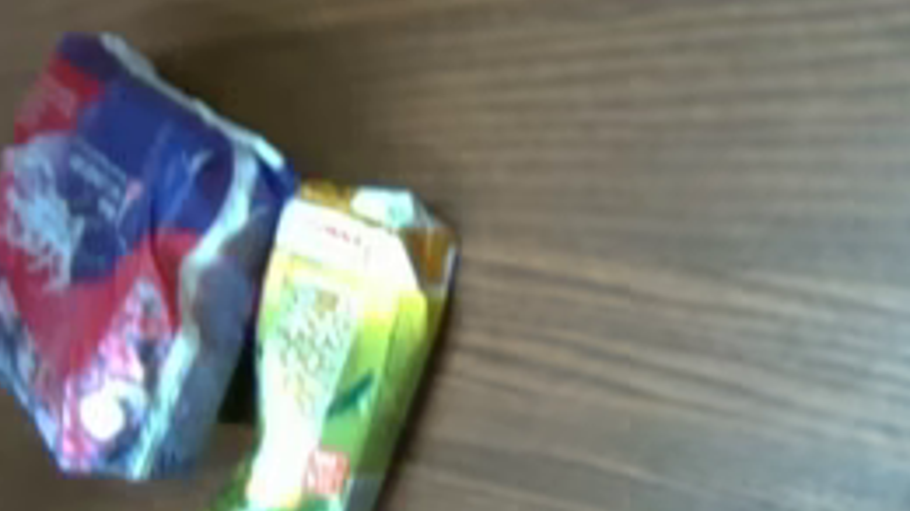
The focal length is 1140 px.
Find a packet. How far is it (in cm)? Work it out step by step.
Position in the image: (362, 243)
Opposite edges: (256, 369), (404, 411)
Size in pixels = sqrt((404 - 256)^2 + (411 - 369)^2) = 154 px
True size ≈ 5.1 cm
Distance from the camera = focal length * true size / size in pixels = 1140 * 5.1 / 154 = 37.8 cm
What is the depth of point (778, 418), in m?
0.37
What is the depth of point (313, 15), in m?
0.45
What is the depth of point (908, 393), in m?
0.35
